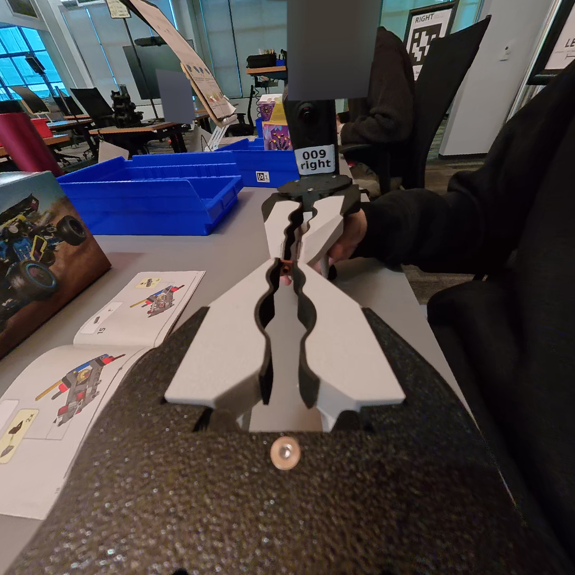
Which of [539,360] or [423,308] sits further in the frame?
[423,308]

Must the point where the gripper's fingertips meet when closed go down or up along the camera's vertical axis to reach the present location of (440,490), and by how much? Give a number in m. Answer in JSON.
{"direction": "down", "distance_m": 0.052}

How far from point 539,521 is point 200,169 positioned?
68.6cm

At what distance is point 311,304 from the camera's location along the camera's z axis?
3.91 inches

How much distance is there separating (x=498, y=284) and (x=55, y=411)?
422mm

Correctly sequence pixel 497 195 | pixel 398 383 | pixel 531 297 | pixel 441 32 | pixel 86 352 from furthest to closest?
pixel 441 32
pixel 497 195
pixel 86 352
pixel 531 297
pixel 398 383

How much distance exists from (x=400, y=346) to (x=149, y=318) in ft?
0.937

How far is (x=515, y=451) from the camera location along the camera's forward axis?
6.72 inches

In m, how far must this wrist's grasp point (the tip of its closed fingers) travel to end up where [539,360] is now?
0.190

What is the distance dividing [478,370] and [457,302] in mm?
77

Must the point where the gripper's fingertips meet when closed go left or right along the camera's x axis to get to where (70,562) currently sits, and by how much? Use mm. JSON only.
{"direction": "left", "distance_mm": 34}

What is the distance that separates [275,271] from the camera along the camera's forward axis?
125 mm

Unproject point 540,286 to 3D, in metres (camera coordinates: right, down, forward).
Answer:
(0.195, -0.001, 0.186)

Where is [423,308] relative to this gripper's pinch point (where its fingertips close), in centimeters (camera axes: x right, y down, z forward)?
(18.8, 4.4, 18.0)

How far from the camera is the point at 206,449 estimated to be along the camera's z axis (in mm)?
51

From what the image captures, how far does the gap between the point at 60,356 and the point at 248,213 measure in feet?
1.263

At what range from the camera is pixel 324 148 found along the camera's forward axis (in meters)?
0.240

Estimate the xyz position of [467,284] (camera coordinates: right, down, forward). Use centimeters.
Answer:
(20.4, -0.3, 27.3)

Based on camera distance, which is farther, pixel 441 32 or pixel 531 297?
pixel 441 32

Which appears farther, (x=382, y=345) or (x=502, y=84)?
(x=502, y=84)

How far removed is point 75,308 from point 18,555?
9.56 inches

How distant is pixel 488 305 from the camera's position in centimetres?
23.5

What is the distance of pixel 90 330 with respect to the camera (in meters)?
0.270

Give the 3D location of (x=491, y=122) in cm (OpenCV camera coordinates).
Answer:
(250.9, -202.6, 297.0)

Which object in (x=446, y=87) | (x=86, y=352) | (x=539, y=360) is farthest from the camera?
(x=446, y=87)

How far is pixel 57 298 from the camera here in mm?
304

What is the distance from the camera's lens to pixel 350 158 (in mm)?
991
